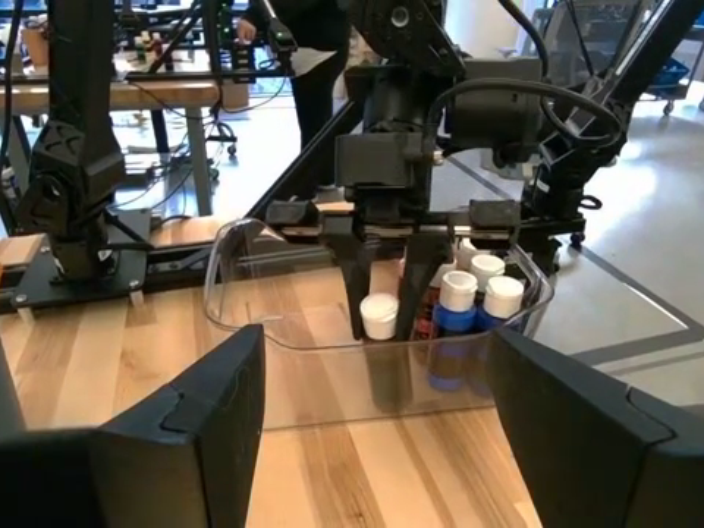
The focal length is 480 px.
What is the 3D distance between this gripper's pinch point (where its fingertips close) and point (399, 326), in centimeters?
22.5

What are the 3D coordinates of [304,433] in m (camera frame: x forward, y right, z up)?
(0.363, -0.037, -0.130)

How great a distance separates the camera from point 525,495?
1.052 ft

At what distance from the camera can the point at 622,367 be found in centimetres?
166.6

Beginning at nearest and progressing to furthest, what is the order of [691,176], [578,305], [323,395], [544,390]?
[544,390] < [323,395] < [578,305] < [691,176]

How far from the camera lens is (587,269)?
225.2 centimetres

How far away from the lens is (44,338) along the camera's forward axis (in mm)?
452

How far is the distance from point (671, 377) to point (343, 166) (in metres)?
1.79

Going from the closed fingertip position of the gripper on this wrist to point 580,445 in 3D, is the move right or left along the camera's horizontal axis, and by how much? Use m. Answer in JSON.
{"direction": "right", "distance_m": 0.025}

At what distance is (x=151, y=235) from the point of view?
0.62 metres

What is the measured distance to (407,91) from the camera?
35.3 centimetres

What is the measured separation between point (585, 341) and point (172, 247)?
167.3 cm

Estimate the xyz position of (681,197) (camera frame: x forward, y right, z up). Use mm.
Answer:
(3042, 2117, 429)

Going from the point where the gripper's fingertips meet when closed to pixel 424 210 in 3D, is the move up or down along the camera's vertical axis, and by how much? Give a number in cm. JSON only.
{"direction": "up", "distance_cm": 5.8}

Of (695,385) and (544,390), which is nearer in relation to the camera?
(544,390)

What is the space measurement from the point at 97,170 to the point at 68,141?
0.04 meters

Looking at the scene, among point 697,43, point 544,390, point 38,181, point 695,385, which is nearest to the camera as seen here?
point 544,390

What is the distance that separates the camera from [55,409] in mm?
377

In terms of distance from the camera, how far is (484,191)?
2.95m

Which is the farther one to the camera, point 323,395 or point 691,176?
point 691,176

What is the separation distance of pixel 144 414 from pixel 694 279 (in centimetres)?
266.1

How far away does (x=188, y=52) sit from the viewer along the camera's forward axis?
1962 mm

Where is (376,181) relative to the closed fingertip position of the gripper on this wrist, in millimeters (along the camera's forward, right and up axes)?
(179, 5, 70)

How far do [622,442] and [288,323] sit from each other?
1.408 feet

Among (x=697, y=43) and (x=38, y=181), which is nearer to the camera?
(x=38, y=181)

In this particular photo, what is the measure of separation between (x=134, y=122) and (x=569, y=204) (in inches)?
133.20

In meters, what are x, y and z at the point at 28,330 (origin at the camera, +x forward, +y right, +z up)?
(0.463, -0.320, -0.066)
